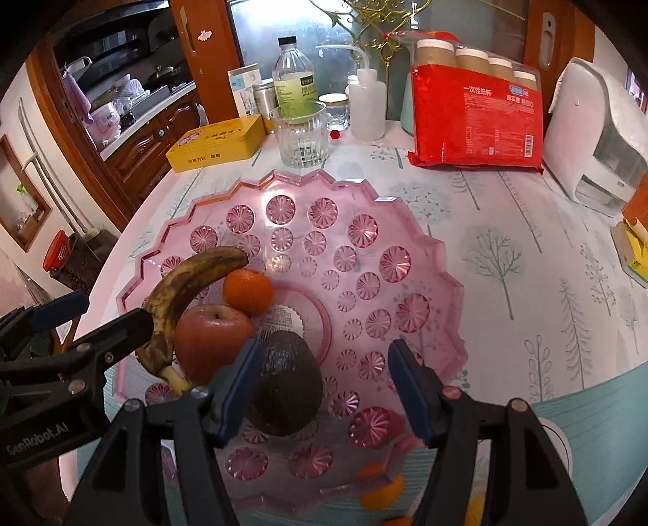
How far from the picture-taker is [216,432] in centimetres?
6.0

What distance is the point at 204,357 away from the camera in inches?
5.91

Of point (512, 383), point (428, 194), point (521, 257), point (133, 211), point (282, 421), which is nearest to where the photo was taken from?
point (282, 421)

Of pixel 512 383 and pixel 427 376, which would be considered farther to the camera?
pixel 512 383

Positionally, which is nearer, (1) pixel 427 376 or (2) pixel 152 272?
(1) pixel 427 376

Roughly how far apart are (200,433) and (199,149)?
0.46m

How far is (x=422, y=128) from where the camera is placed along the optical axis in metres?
0.28

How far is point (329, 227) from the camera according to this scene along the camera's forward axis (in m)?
0.23

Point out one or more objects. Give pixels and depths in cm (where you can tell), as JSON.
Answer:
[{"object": "dark avocado", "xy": [287, 384], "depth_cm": 13.6}, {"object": "red apple", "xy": [210, 336], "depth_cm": 15.4}, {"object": "brown-spotted banana", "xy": [191, 287], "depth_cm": 19.1}, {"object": "pink cut-glass plate", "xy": [364, 227]}]

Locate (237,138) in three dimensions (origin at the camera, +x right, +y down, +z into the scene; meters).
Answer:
(-0.146, -0.233, 0.348)

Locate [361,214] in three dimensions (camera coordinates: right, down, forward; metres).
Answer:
(0.032, -0.057, 0.212)

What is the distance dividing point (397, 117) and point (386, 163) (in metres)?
0.20

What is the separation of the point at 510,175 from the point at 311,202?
0.37 m

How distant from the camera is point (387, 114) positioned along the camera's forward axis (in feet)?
1.41

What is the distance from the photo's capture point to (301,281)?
237mm

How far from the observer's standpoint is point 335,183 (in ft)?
0.71

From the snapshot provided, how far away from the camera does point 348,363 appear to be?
0.18 meters

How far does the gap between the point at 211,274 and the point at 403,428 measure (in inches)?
7.37
